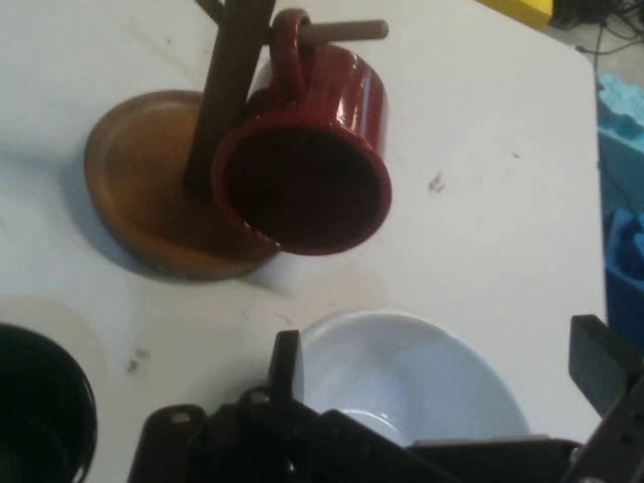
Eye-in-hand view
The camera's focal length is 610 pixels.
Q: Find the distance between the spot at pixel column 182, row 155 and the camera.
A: The spot at pixel column 182, row 155 sits about 41.6 cm away.
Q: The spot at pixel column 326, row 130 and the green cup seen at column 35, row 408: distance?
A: approx 19.6 cm
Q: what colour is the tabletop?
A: the tabletop is white.
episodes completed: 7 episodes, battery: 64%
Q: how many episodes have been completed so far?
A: 7 episodes have been completed.
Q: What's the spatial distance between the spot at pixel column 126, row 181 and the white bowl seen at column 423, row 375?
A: My estimate is 21.9 cm.
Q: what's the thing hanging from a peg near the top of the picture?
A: it's a mug.
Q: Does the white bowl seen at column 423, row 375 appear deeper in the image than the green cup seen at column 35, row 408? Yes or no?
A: Yes
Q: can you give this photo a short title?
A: gripper over a kitchenware table
